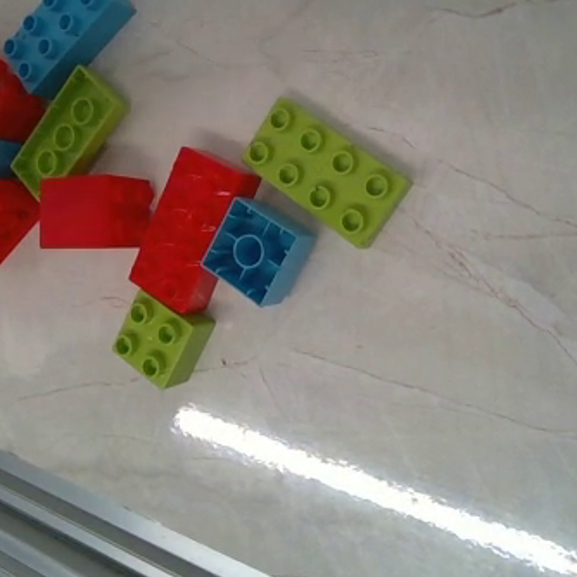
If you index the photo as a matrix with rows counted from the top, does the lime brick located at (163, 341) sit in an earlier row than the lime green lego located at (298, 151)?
No.
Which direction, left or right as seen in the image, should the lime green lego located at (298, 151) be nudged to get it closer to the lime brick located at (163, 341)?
Left.
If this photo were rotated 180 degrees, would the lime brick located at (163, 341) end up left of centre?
No.
